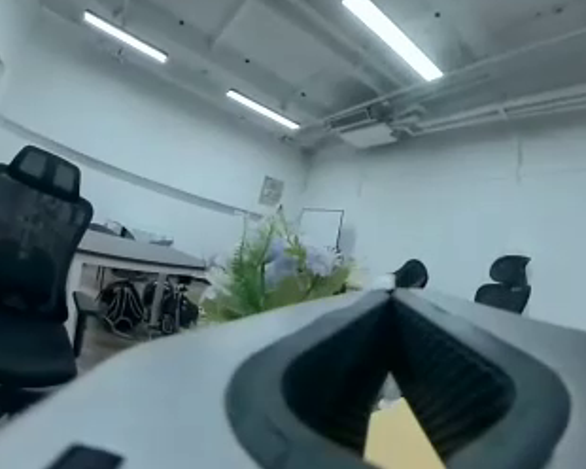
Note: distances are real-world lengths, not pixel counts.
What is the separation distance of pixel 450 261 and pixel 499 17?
110.34 inches

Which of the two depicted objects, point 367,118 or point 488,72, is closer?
point 488,72

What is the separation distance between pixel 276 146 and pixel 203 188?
1.561 metres

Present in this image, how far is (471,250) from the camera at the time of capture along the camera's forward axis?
108.55 inches

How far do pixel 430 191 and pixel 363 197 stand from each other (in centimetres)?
118.6

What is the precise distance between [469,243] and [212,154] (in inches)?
164.64

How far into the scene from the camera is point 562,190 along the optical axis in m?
1.935

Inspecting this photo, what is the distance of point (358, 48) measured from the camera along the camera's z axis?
271.2 cm

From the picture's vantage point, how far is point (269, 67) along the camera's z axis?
369.9 cm

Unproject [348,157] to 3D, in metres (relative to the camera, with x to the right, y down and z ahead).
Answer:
(0.931, -1.310, 4.774)

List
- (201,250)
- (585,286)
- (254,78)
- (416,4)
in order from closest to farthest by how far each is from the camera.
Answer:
(585,286)
(416,4)
(254,78)
(201,250)

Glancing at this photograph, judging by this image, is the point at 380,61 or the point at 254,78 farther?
the point at 254,78

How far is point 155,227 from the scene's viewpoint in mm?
4660

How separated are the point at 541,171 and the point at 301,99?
142.58 inches

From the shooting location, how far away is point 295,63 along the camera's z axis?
3457mm

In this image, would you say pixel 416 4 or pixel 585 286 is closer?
pixel 585 286

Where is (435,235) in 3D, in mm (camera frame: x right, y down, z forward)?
(1676, 74, 3168)

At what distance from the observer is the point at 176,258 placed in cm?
225.9

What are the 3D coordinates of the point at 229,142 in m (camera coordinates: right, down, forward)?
(-1.158, -1.545, 4.971)

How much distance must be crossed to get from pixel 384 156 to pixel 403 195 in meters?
0.800

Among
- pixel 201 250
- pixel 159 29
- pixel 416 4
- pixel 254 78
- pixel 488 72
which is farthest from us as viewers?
pixel 201 250

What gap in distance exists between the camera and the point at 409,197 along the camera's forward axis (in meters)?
3.572

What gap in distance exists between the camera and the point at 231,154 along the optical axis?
5022 mm
